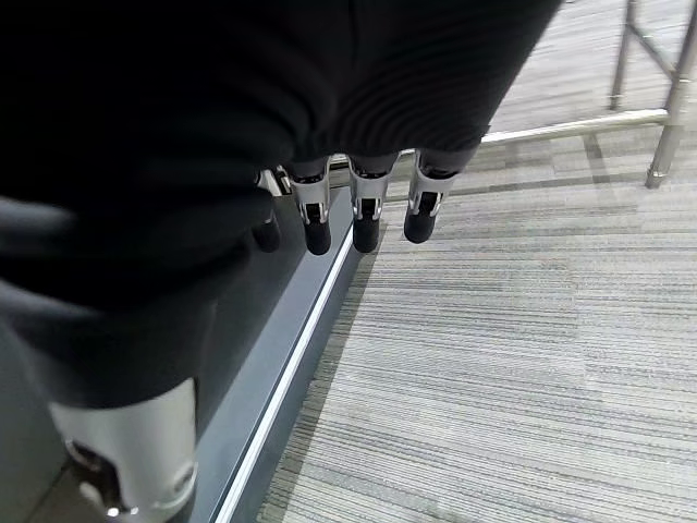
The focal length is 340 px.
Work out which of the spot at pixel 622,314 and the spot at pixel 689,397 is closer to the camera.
spot at pixel 689,397
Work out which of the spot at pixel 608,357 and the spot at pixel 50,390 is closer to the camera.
spot at pixel 50,390
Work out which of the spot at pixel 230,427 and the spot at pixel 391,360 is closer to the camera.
spot at pixel 230,427
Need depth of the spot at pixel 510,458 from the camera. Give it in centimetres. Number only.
48.5
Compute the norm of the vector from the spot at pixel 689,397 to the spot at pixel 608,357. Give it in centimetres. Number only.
10.3
